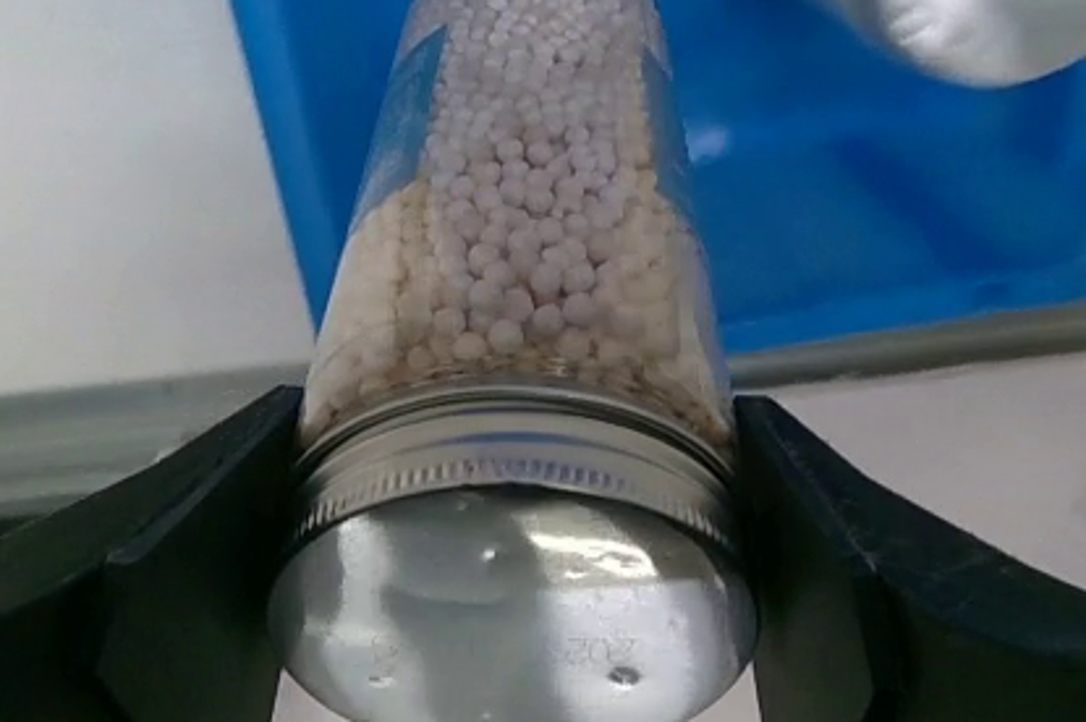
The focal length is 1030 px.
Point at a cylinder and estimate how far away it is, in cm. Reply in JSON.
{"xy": [511, 579], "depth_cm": 11.1}
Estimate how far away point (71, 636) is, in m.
0.077
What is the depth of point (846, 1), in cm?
19.3
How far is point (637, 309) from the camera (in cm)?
13.4
